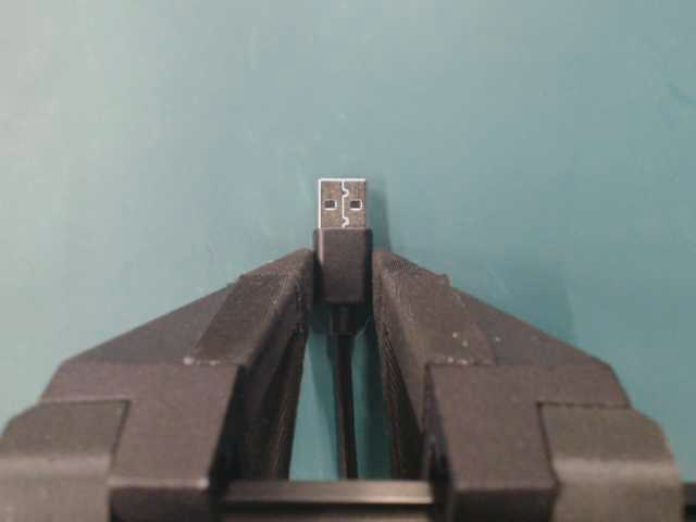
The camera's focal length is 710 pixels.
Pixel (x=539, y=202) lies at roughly 5.8 inches from the camera.
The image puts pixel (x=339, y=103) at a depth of 5.9 inches.
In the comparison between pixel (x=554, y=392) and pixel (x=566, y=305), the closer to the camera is pixel (x=554, y=392).
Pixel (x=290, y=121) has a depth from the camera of 5.9 inches.
